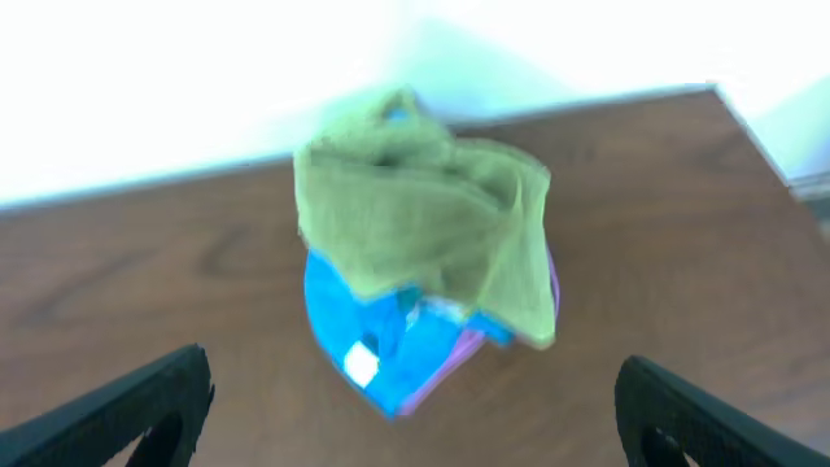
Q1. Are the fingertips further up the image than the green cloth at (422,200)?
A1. No.

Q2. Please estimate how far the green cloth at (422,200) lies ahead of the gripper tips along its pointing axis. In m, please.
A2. 0.142 metres.

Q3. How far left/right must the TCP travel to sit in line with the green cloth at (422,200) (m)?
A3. Right 0.005 metres.

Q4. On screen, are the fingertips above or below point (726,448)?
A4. Above.

